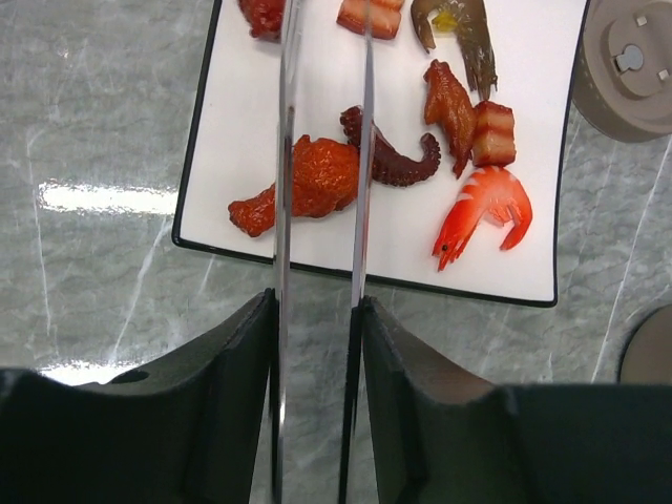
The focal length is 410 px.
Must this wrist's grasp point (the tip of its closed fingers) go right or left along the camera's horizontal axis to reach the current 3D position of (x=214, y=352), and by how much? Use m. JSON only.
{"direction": "left", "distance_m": 0.020}

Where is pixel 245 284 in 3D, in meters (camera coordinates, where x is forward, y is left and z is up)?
(0.221, 0.048, -0.016)

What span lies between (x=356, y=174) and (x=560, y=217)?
0.155 m

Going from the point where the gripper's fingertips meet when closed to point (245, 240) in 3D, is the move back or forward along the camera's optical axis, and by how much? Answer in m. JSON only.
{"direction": "forward", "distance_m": 0.052}

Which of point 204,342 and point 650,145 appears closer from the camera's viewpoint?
point 204,342

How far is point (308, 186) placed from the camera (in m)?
0.196

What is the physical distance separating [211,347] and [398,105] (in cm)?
18.5

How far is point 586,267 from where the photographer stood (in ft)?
0.898

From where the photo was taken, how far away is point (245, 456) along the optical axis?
0.103 meters

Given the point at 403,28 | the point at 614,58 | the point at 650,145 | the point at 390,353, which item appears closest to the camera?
the point at 390,353

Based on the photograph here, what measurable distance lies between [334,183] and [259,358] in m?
0.103

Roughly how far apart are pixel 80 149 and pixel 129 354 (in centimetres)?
10.6

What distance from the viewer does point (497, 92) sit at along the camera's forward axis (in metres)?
0.246

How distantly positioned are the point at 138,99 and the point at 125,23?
1.56 inches

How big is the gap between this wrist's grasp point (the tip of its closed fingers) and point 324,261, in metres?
0.068

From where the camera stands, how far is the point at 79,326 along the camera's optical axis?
7.96 inches

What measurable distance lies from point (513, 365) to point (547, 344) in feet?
0.092

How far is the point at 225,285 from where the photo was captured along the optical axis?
0.219m

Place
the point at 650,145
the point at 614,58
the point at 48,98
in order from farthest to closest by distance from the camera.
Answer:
the point at 650,145, the point at 614,58, the point at 48,98

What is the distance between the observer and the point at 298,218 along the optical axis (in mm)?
213

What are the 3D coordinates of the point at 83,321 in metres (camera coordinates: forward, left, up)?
(0.203, 0.125, -0.033)

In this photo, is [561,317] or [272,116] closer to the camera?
[272,116]

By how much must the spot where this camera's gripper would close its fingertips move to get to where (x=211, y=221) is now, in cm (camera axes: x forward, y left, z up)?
(4.7, 5.3, 3.4)

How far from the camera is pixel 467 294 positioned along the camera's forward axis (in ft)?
0.761

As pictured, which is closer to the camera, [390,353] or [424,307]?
[390,353]

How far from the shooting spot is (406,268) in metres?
0.227

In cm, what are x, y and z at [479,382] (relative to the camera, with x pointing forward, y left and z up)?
(7.4, -2.6, -2.3)
